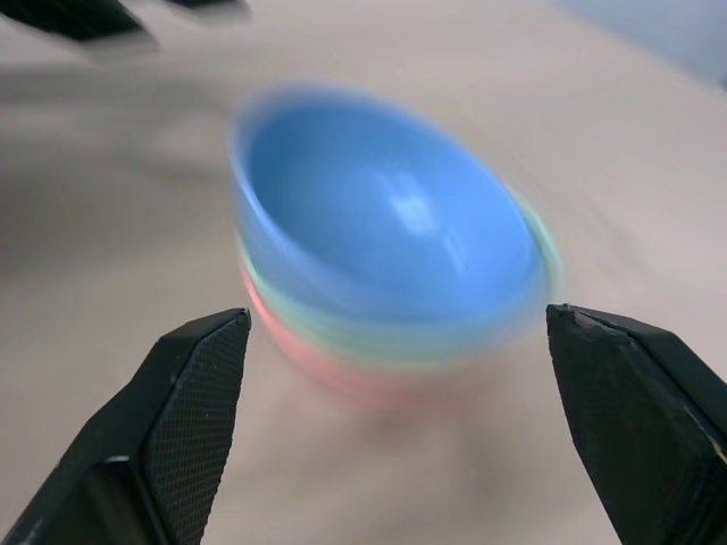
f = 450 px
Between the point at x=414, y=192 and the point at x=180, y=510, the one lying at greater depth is the point at x=414, y=192.
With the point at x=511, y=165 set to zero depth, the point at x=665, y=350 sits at -29.6 cm.
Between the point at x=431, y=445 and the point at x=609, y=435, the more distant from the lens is the point at x=431, y=445.
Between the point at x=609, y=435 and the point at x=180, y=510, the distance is 6.9 cm.
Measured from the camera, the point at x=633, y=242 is 32.2 cm away.
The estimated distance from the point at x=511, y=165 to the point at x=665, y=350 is 32.2 cm.
